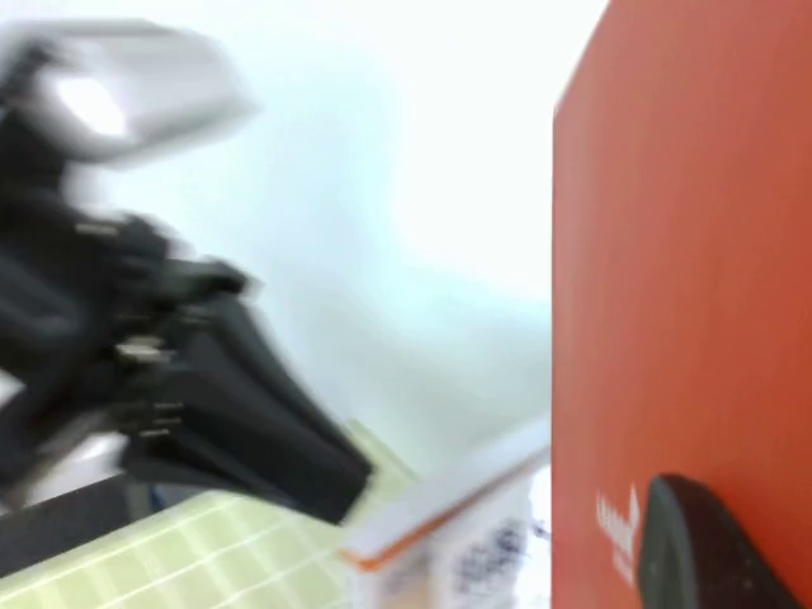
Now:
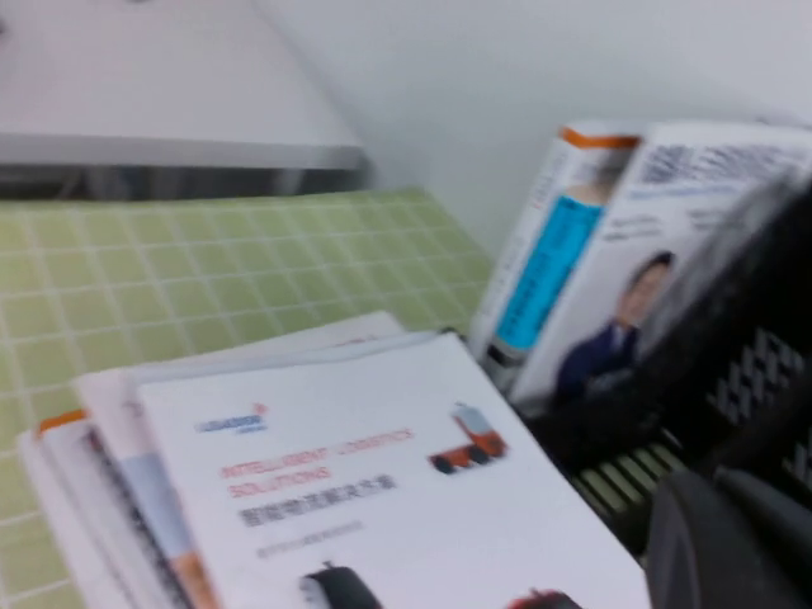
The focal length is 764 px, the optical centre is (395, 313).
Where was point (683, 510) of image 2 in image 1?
on the gripper
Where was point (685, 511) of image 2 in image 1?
on the gripper
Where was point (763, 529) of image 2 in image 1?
on the gripper
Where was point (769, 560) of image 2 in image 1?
on the gripper
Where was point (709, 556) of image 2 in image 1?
on the gripper
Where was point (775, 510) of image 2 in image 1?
on the gripper
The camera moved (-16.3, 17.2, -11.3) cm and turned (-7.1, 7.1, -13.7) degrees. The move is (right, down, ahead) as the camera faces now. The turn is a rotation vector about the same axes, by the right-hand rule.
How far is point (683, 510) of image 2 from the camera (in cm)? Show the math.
Match in image 1: it moves with the camera, so can't triangulate
Estimated depth ≈ 9.9 cm
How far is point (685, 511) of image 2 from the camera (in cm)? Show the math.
Match in image 1: it moves with the camera, so can't triangulate
Estimated depth ≈ 9.8 cm
